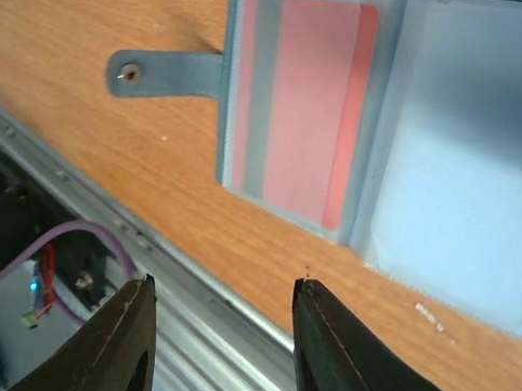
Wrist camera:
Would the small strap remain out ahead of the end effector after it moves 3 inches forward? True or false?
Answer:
True.
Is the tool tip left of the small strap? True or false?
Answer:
False.
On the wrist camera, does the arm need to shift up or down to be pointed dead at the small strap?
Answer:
Up.
